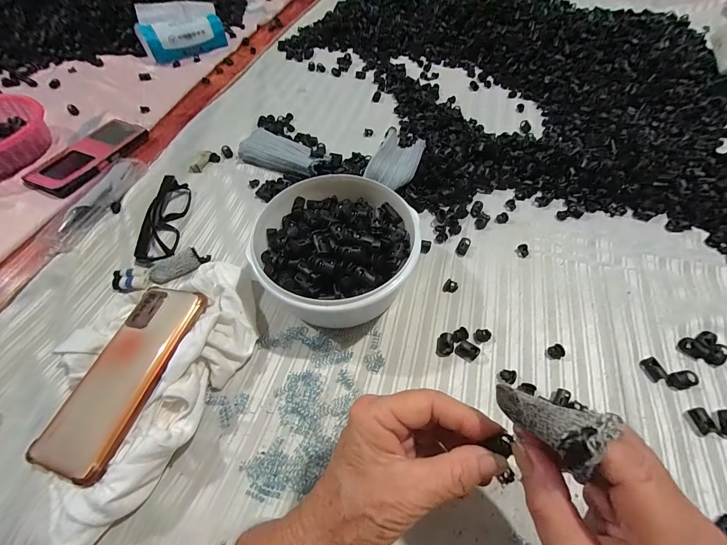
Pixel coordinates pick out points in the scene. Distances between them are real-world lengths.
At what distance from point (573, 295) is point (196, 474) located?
40.7cm

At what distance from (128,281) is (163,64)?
55.9 centimetres

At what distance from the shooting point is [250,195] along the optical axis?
1.450 ft

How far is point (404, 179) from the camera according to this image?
0.409m

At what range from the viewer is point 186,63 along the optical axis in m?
0.679

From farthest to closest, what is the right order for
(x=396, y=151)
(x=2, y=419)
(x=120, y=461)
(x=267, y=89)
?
(x=267, y=89)
(x=396, y=151)
(x=2, y=419)
(x=120, y=461)

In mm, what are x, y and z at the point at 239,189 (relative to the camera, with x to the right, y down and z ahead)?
(-174, -117, 450)

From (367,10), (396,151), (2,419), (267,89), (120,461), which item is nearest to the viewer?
(120,461)

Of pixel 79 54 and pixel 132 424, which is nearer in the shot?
pixel 132 424

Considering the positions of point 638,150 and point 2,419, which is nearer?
point 2,419

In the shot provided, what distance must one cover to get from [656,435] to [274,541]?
1.020 ft

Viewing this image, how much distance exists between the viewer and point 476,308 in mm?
345

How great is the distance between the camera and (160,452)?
242 millimetres

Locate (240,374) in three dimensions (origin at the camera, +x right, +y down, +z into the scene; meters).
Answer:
(-0.119, 0.098, 0.307)

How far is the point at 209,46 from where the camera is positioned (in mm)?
694

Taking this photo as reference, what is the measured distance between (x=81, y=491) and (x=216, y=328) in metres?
0.144

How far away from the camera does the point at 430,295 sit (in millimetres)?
353

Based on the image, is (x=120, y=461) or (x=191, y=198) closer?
(x=120, y=461)

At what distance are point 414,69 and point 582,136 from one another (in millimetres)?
335

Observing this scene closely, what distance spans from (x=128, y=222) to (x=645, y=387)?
0.590 m

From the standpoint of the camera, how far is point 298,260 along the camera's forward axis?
30.2 cm

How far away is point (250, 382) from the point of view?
0.304m

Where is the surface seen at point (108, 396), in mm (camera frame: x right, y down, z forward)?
(-214, 104, 267)
